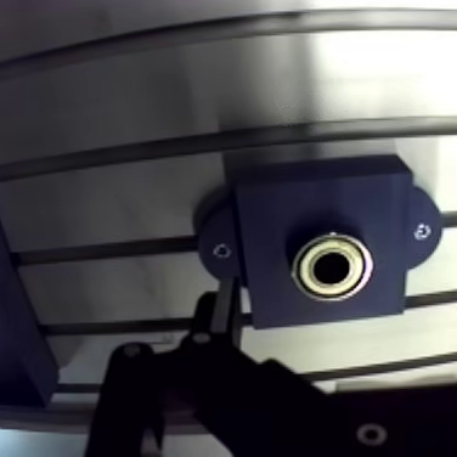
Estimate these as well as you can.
I'd like the distance from the camera to the bearing at column 334, row 240. Report lengths in mm. Answer in a sentence.
Its depth is about 195 millimetres.
How wide is the housing at column 283, row 201, for grasping purposes, in mm? Tell me briefly.
Best guess: 77 millimetres.
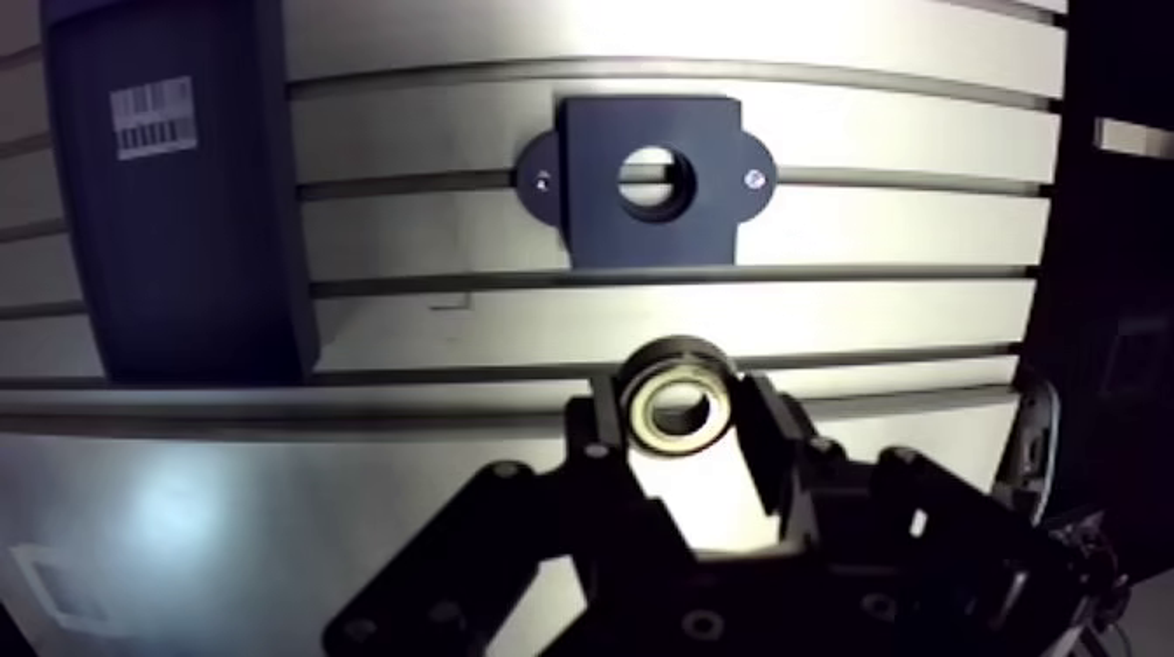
I'd like the distance from the camera to the dark tray at column 189, row 228. Report lengths in mm. Answer in a sentence.
Its depth is about 297 millimetres.
How wide is the black block at column 596, row 212, for grasping purposes, in mm? Tell me briefly.
Best guess: 74 millimetres.
